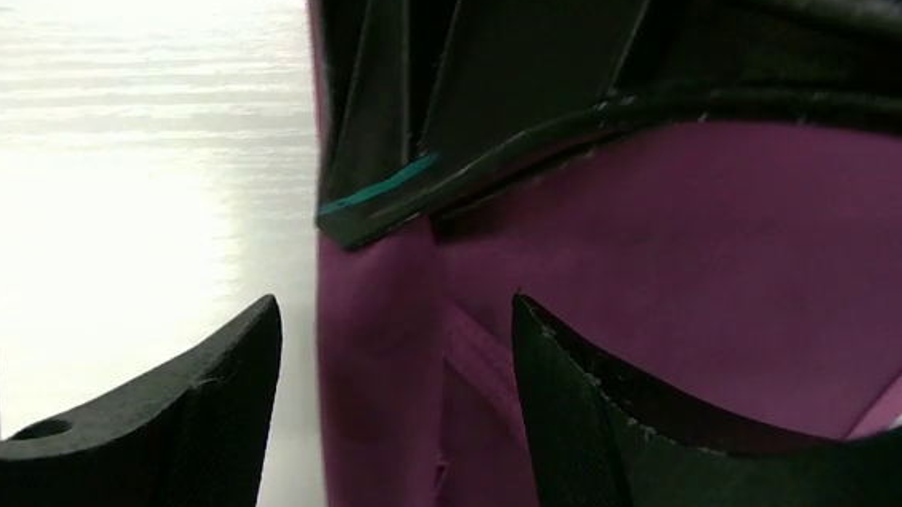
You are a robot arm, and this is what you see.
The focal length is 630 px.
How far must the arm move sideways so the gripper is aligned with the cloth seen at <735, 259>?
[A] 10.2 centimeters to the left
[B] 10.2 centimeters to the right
B
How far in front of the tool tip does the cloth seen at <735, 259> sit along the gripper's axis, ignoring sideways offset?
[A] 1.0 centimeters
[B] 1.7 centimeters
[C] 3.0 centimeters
C
